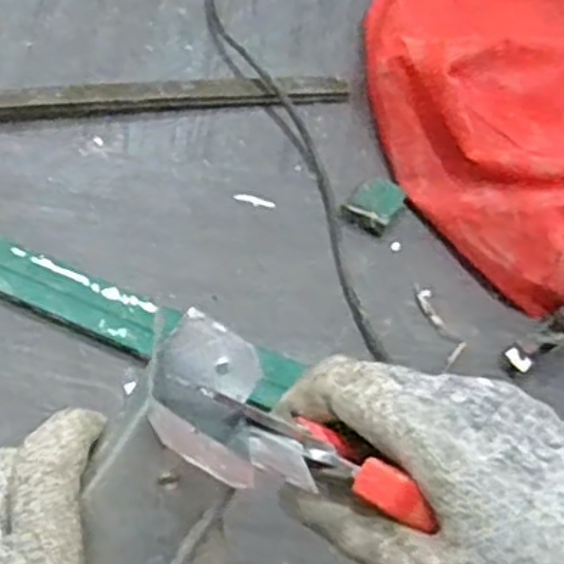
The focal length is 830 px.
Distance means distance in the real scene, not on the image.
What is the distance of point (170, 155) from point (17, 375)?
0.215 meters

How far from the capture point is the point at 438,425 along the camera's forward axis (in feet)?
0.975

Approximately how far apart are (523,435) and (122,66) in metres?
0.503

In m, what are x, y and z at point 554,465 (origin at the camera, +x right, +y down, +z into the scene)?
(0.087, 0.059, 0.300)

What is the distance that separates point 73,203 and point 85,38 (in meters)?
0.170

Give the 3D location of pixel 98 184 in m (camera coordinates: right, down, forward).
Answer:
(-0.146, -0.078, 0.644)

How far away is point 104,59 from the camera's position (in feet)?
2.282

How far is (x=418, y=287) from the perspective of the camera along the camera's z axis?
0.650 metres

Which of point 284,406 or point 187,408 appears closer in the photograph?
point 187,408

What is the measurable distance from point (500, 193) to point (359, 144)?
0.120 meters

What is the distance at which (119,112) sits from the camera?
67.7 cm

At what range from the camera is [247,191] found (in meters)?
0.668

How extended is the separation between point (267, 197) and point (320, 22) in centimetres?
18.5

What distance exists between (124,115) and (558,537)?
1.632 ft

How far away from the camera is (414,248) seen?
665 millimetres

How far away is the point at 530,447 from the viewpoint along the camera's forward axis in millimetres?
302

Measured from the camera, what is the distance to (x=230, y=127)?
2.256ft

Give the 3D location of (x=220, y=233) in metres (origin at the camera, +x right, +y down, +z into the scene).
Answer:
(-0.049, -0.039, 0.653)

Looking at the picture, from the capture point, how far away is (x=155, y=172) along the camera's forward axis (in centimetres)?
66.1
